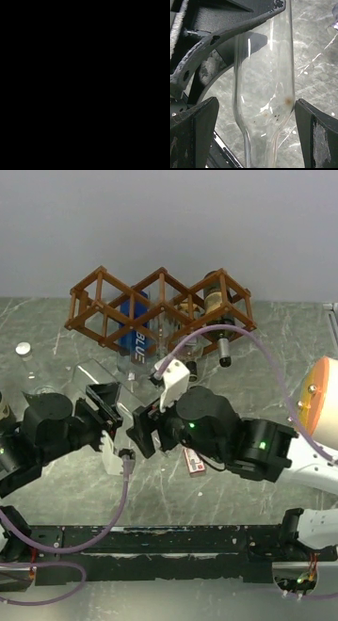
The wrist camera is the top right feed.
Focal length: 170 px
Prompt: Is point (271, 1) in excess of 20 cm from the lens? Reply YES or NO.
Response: NO

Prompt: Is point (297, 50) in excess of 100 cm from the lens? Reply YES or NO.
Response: NO

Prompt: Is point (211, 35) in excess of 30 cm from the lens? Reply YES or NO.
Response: NO

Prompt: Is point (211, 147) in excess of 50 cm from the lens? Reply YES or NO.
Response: NO

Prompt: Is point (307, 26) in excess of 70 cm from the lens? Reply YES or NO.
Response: NO

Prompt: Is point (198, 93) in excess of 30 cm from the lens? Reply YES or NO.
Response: NO

